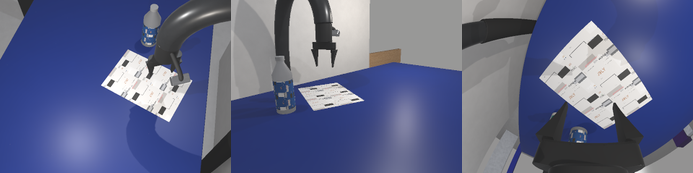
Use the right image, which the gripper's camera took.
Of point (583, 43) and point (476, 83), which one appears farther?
point (476, 83)

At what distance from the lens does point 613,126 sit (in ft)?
1.155

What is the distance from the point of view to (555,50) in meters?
0.244

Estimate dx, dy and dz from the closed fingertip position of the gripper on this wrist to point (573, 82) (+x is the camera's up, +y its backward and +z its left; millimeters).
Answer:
(41, -116, 32)

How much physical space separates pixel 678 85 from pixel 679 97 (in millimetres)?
60

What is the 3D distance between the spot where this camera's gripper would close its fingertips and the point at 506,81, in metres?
0.726

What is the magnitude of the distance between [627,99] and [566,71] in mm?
199

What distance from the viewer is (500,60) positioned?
1.544 feet

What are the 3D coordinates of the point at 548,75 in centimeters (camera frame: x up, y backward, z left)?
(3.2, -28.2, 8.1)

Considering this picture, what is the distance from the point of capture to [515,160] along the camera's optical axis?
1.103 meters

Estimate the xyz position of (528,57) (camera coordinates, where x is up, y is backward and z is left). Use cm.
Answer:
(8.3, -26.3, 14.1)

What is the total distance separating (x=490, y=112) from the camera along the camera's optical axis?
1.715ft

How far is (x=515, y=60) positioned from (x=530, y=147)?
0.615 m

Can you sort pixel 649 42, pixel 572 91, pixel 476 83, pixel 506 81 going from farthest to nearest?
pixel 506 81 > pixel 476 83 > pixel 572 91 > pixel 649 42

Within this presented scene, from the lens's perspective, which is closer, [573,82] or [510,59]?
[573,82]

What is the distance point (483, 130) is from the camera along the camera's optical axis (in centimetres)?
46.0

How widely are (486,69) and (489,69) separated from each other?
2.3 cm

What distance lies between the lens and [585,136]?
0.351m

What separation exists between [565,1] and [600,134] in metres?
0.461

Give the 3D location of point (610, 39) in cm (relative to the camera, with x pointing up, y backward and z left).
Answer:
(10.9, -21.3, -7.4)

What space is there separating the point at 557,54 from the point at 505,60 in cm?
49.3

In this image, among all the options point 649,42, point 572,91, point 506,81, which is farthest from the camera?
point 506,81

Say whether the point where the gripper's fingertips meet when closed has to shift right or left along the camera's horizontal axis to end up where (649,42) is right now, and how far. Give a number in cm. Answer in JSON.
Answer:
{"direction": "right", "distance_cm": 15.3}

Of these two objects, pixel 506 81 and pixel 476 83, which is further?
pixel 506 81

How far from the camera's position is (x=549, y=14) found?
200 mm

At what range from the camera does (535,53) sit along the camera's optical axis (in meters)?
0.255
